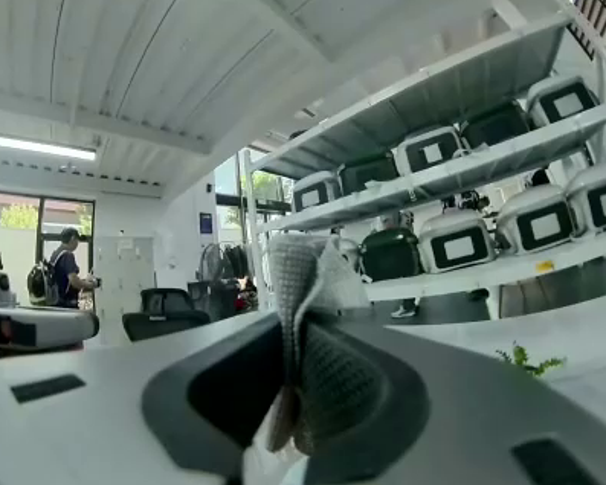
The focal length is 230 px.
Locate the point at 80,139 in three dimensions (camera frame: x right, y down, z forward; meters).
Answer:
(-2.908, -1.196, 2.023)

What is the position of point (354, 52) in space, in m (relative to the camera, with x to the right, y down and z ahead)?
(0.458, -1.538, 1.474)

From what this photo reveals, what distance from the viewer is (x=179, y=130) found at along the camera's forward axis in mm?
2414

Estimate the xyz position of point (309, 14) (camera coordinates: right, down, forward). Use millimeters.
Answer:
(72, -1705, 1217)

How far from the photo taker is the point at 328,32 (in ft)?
4.65

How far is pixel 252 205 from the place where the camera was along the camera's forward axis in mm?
1476

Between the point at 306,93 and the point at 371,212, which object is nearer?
the point at 371,212

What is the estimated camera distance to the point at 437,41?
1.79m

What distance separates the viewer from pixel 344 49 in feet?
4.97

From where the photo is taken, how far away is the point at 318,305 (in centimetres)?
10.1

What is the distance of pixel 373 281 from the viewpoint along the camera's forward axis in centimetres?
117.4

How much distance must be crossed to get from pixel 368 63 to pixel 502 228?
1580 mm

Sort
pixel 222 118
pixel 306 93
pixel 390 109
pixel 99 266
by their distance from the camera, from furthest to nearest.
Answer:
pixel 99 266, pixel 222 118, pixel 306 93, pixel 390 109

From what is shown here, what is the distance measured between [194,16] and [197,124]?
143.4 cm

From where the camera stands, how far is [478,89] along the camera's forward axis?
88.4cm

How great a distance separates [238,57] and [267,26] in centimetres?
39.6

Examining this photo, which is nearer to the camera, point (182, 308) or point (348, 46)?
point (182, 308)

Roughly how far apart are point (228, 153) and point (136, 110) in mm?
1197

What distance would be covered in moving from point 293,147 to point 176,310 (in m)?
1.14

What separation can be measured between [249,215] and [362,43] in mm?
1674

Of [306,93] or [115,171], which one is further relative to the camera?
[115,171]

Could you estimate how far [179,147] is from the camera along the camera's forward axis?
2.49 m

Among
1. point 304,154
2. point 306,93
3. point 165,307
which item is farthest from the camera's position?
point 306,93
